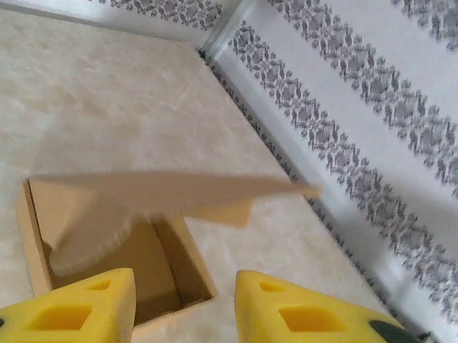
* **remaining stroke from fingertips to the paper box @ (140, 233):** 24 cm
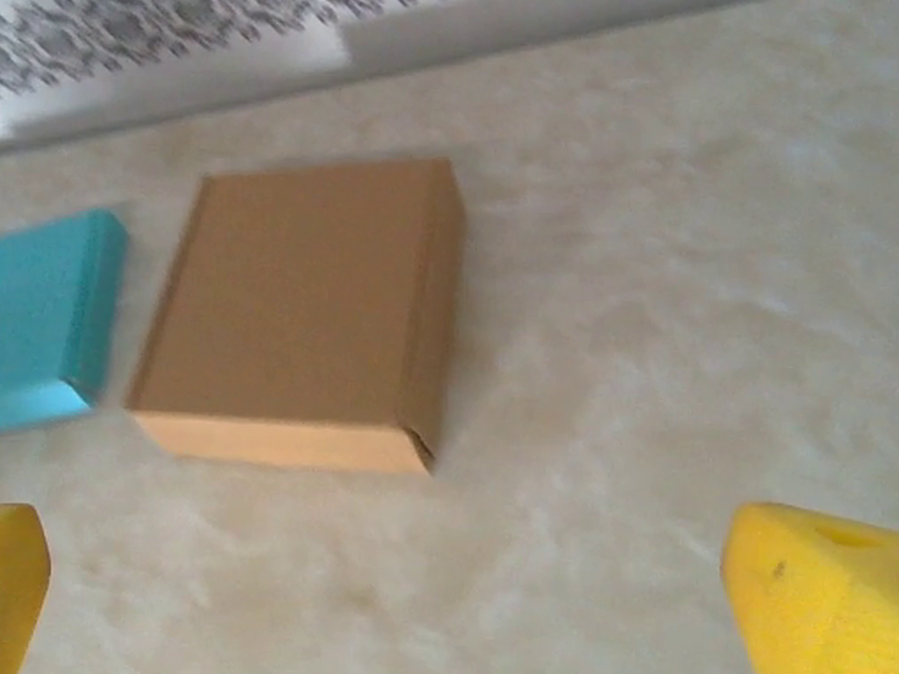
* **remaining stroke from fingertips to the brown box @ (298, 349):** 22 cm
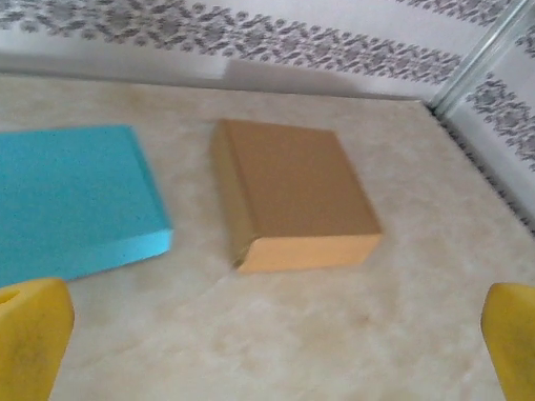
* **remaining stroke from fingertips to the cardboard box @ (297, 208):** 27 cm
